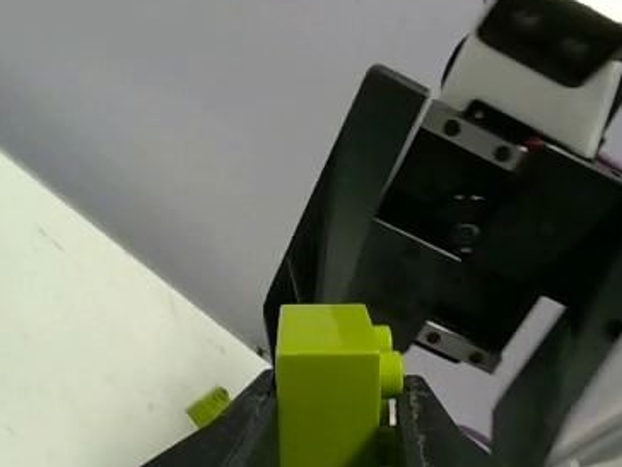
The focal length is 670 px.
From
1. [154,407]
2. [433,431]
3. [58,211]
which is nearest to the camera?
[433,431]

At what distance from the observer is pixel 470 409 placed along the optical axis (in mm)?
780

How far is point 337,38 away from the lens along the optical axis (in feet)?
1.950

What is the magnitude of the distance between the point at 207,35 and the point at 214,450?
542 millimetres

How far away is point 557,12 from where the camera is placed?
19.7cm

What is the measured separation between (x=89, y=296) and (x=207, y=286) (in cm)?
17.3

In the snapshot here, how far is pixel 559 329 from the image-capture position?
23.3cm

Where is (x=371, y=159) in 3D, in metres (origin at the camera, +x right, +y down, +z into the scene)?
(0.019, -0.022, 0.210)

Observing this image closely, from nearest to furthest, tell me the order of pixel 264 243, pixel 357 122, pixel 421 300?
1. pixel 357 122
2. pixel 421 300
3. pixel 264 243

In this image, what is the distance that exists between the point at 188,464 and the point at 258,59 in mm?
546

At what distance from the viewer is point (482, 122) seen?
0.230 m

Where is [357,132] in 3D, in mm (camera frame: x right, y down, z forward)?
(15, -30, 209)

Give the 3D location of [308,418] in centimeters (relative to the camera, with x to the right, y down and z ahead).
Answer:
(0.0, 3.5, 12.3)

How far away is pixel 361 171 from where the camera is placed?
0.211 meters

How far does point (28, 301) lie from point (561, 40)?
1.336 feet

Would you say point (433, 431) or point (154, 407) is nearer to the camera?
point (433, 431)

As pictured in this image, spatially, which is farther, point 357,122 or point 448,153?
point 448,153

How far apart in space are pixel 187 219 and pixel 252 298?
0.349 feet

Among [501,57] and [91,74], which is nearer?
[501,57]

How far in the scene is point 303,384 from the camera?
12.3cm

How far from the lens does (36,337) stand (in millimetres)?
469

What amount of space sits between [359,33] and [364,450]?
51.4cm

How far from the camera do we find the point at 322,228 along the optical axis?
21.3 cm
